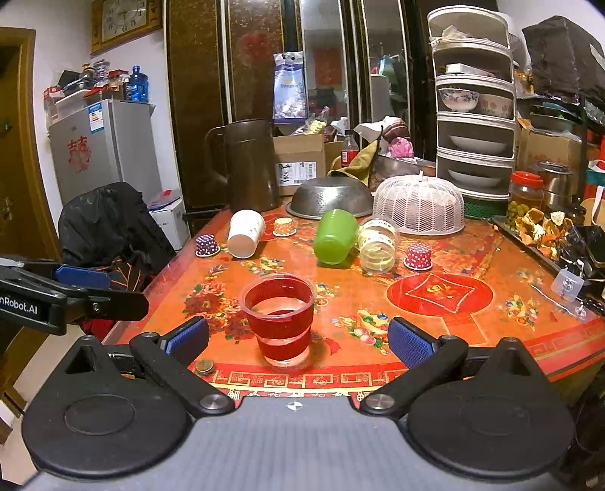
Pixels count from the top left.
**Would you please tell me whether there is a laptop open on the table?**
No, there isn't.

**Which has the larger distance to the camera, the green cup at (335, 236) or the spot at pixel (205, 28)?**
the spot at pixel (205, 28)

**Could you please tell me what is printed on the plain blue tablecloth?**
It's orange-red with floral patterns, not plain blue.

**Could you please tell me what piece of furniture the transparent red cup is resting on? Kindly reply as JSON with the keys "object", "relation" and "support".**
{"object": "transparent red cup", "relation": "on", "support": "table"}

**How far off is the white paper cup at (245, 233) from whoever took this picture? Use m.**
0.479 meters

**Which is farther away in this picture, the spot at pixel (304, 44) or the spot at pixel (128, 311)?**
the spot at pixel (304, 44)

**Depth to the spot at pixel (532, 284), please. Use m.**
0.340 meters

